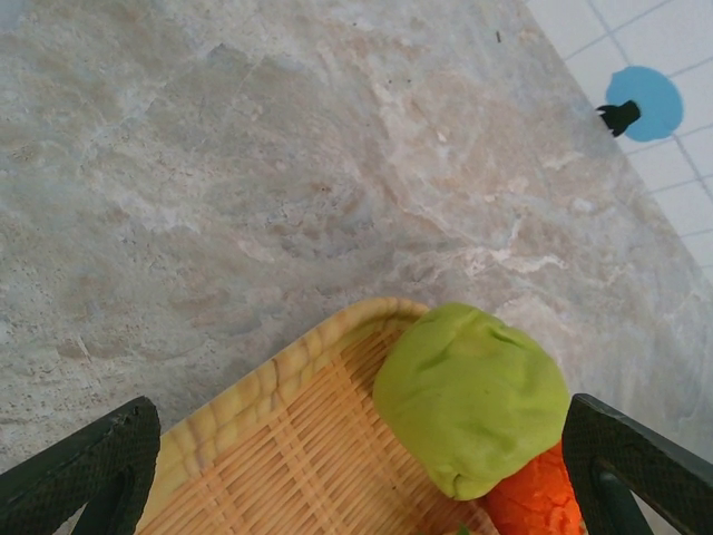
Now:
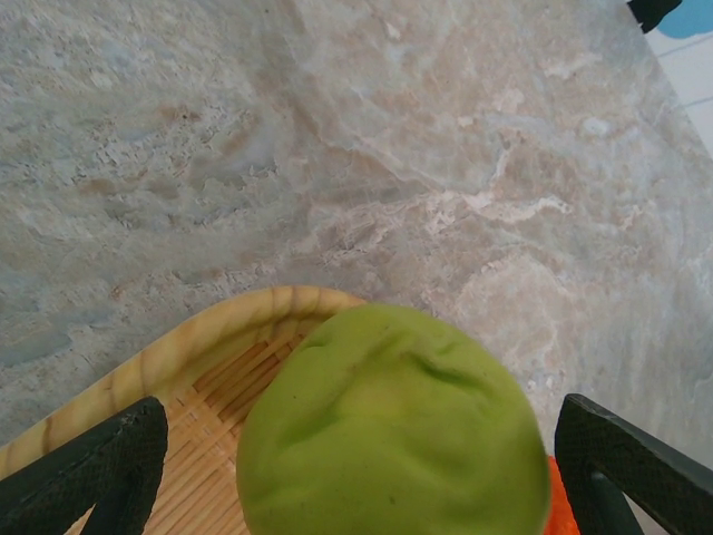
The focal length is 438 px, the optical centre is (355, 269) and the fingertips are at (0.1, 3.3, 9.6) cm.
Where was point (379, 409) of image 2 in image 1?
[473, 353]
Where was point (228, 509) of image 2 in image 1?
[352, 446]
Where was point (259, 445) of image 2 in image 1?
[402, 373]
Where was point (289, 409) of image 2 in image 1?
[420, 352]
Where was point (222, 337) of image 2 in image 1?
[360, 323]
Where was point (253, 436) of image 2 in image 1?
[396, 370]
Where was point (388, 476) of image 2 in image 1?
[483, 382]
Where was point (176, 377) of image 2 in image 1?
[335, 345]
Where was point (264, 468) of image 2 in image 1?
[409, 382]
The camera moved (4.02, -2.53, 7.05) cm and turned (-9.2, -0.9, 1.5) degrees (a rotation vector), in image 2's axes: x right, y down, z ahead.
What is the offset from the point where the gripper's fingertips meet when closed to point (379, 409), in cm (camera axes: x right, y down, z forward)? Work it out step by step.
Same point in image 1: (473, 353)
Lens distortion: small
Without the rotation = (473, 353) rotated by (9.2, 0.9, -1.5) degrees = (480, 279)
Shift in y = 279 - 409 = -130 px
Pixels from centre = 279 - 269 = 10 px
Depth = (focal length * move down - pixels from centre * move ahead) / shift = (438 * (-2.53) - 10 * 7.05) / (-130) = (-1108.14 - 70.5) / (-130) = -1178.64 / (-130) = 9.1 cm
Right of the camera = (x - centre x) * depth / focal length = (379 - 355) * 9.1 / 438 = 0.5 cm
Down from the camera = (y - centre y) * depth / focal length = (409 - 269) * 9.1 / 438 = 2.9 cm
Offset = (right, down, depth) - fingertips = (0.5, 2.9, 9.1) - (0.1, 3.3, 9.6) = (0.4, -0.4, -0.5) cm
Is that point where the fingertips would close? yes
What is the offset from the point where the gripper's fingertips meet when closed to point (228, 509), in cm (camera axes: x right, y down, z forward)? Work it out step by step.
Same point in image 1: (352, 446)
Lens distortion: small
Without the rotation = (352, 446) rotated by (9.2, 0.9, -1.5) degrees = (362, 368)
Shift in y = 368 - 509 = -141 px
Pixels from centre = 368 - 269 = 99 px
Depth = (focal length * move down - pixels from centre * move ahead) / shift = (438 * (-2.53) - 99 * 7.05) / (-141) = (-1108.14 - 697.95) / (-141) = -1806.09 / (-141) = 12.8 cm
Right of the camera = (x - centre x) * depth / focal length = (228 - 355) * 12.8 / 438 = -3.7 cm
Down from the camera = (y - centre y) * depth / focal length = (509 - 269) * 12.8 / 438 = 7.0 cm
Offset = (right, down, depth) - fingertips = (-3.7, 7.0, 12.8) - (0.1, 3.3, 9.6) = (-3.8, 3.7, 3.2) cm
Is that point where the fingertips would close? no
